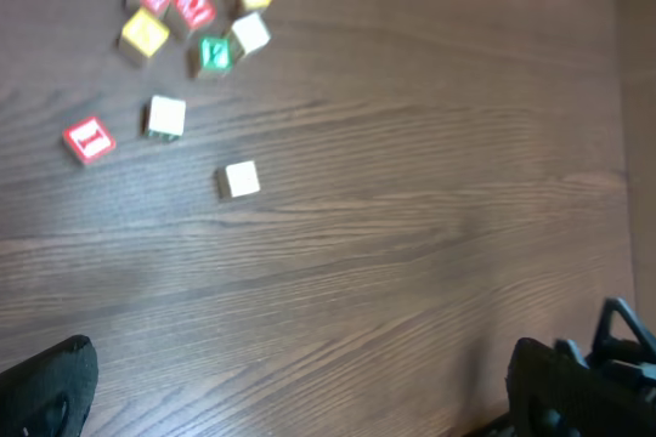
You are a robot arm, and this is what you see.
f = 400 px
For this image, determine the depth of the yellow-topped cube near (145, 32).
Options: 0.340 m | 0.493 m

0.340 m

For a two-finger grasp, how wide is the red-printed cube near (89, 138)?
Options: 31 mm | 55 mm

31 mm

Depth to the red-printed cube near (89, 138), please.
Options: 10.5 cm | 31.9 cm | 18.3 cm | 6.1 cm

31.9 cm

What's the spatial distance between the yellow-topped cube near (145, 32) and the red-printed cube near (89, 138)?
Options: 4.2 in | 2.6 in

4.2 in

